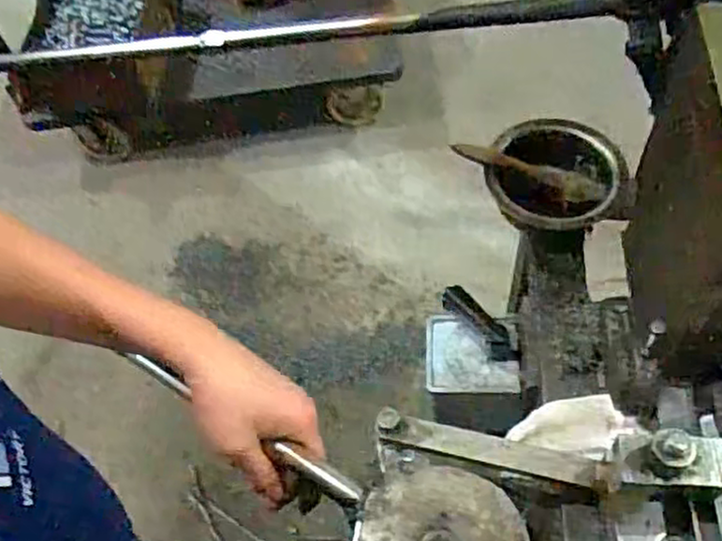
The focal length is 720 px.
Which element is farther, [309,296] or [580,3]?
[309,296]

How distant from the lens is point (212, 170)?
5.502 feet

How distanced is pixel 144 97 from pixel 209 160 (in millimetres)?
211

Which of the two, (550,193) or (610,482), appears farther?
(550,193)

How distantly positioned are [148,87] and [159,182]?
216mm

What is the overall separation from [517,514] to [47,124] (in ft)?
5.303

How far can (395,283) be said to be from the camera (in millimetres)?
1563

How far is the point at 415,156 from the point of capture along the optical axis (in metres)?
1.724

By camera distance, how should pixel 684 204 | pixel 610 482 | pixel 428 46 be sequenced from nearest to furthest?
1. pixel 610 482
2. pixel 684 204
3. pixel 428 46

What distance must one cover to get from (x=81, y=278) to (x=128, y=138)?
4.488 ft

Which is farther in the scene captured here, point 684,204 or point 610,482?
point 684,204

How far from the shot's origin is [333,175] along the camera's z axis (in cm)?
172.6

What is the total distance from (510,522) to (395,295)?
1.150 metres

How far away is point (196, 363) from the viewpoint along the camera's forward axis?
17.55 inches

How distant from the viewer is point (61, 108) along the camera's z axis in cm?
170.7

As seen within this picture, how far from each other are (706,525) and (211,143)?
1505 millimetres

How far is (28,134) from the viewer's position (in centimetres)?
172.9

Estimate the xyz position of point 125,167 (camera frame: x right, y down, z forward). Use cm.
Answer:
(-55.3, -24.1, 172.6)

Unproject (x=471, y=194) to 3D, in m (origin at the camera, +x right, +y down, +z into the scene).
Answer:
(0.249, -0.170, 1.638)

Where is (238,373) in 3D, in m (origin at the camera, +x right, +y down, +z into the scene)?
(-0.077, 0.065, 0.447)

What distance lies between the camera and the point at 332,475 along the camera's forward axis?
1.446 feet

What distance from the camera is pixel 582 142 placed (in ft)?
2.344

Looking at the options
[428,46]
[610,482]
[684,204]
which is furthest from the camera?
[428,46]
